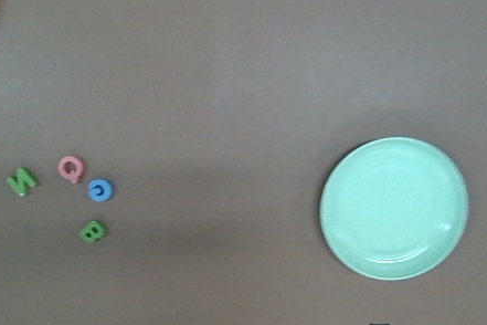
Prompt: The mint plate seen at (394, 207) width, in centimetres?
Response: 20 centimetres.

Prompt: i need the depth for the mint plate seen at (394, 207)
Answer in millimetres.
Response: 599 millimetres.

